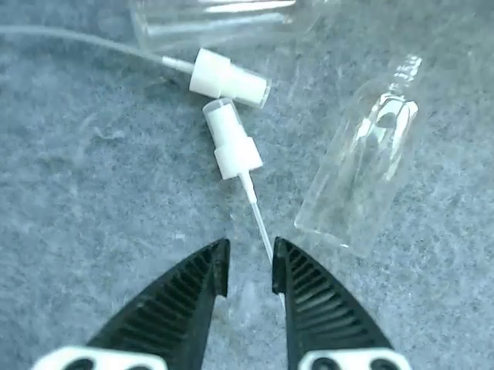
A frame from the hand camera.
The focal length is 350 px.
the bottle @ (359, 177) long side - 12.7 centimetres
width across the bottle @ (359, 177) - 4.7 centimetres
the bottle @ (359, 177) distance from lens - 20.7 centimetres
